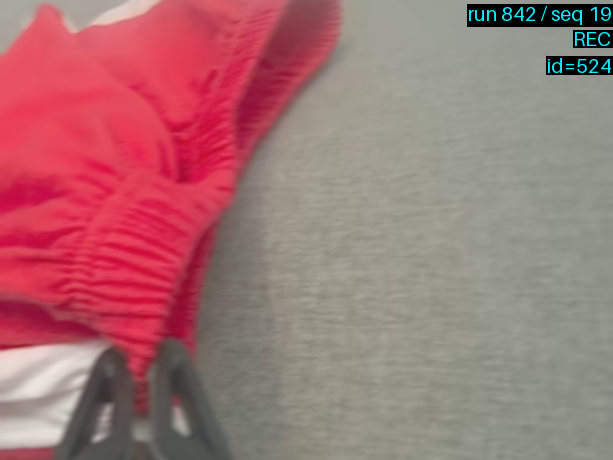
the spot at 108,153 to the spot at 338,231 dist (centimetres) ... 6
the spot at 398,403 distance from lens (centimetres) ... 13
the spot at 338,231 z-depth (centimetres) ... 17
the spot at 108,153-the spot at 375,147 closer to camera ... spot at 108,153
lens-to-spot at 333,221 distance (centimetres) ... 18
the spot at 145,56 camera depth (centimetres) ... 21
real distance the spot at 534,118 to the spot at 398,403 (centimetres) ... 10
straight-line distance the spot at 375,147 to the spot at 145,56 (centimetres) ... 8
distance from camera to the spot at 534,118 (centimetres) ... 19
